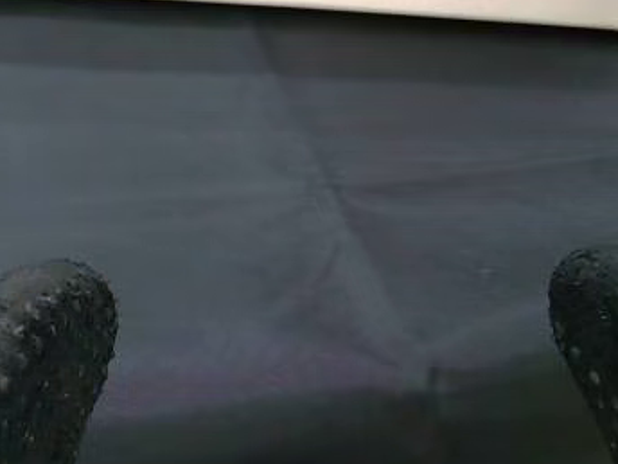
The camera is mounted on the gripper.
### Judging by depth only, is the point at (408,362) nearer to the viewer than the point at (257,189)?
Yes

### So is the point at (234,286) further from the camera than 300 millimetres, would you say?
No

### Order the point at (573,96) and the point at (523,277) by distance to the camera: which is closest?
The point at (523,277)

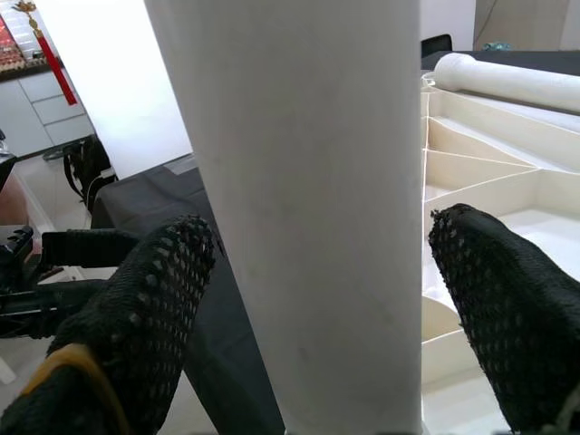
### Judging by depth only, is the point at (227,355) nearer to the viewer than the point at (164,407)?
No

### So is the point at (410,284) further from the camera than 50 millimetres, would you say?
Yes

### Order the point at (511,372) and the point at (63,258) by distance to the camera: which is closest?
The point at (511,372)

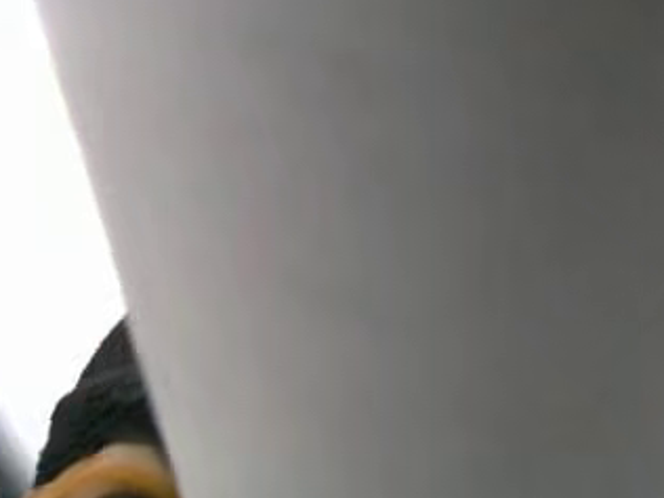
### So is the point at (328,91) further from the camera than 90 millimetres, would you say?
No

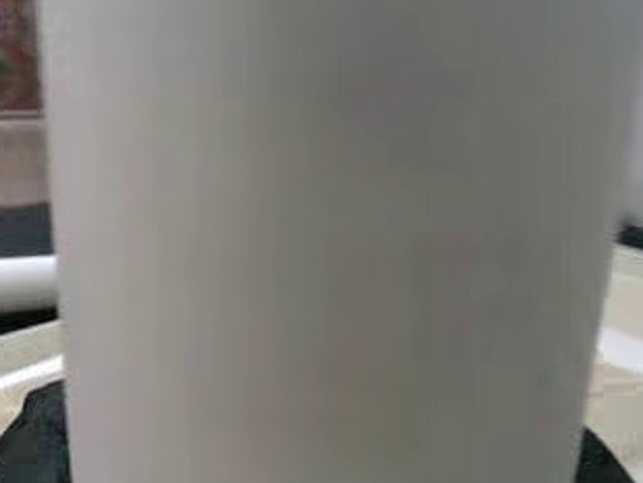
### So is the point at (435,388) further from the camera than 70 millimetres, would you say?
No

